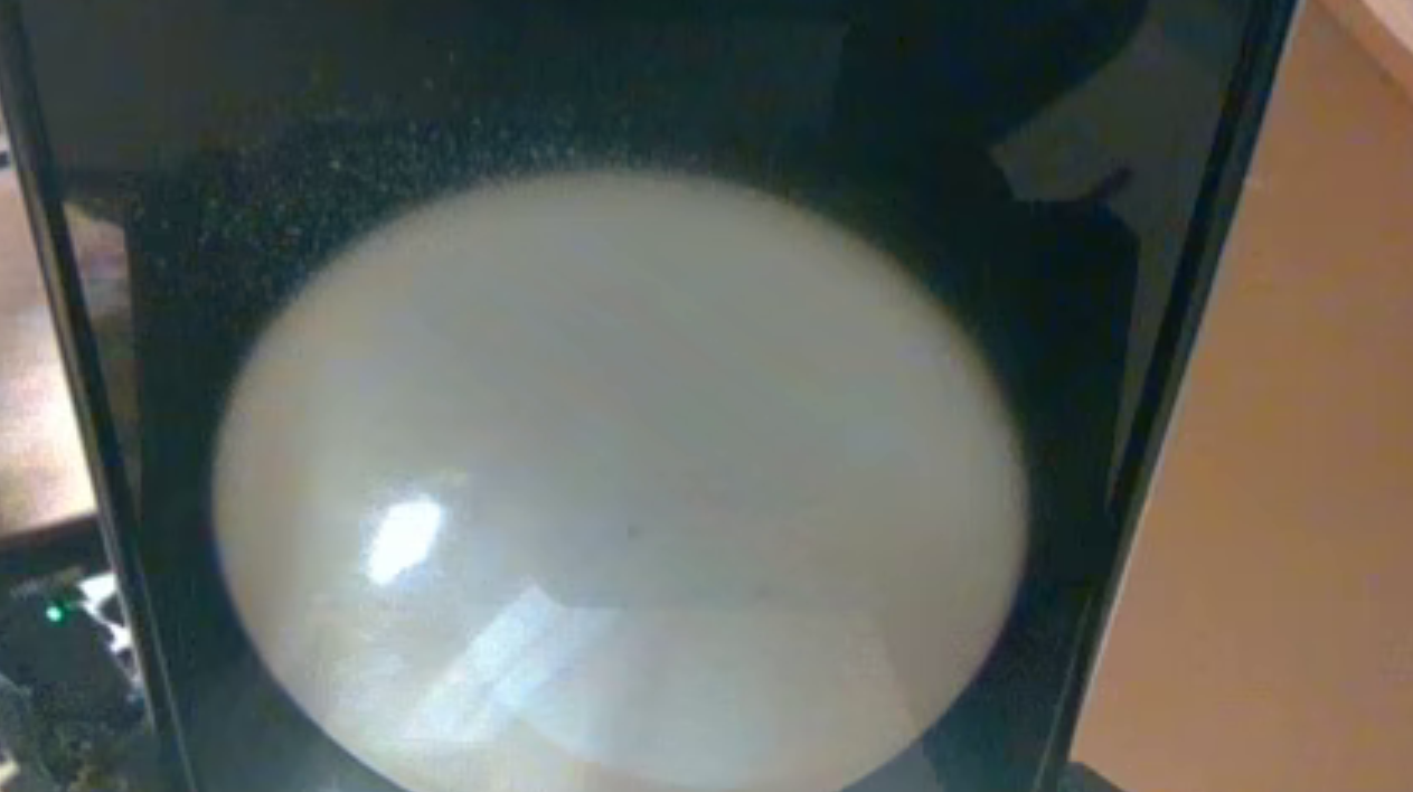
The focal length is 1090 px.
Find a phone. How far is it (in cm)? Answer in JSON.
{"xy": [632, 169], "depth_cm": 6.7}
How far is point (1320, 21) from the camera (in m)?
0.797
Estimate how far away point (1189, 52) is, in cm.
6.2
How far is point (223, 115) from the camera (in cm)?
6.5
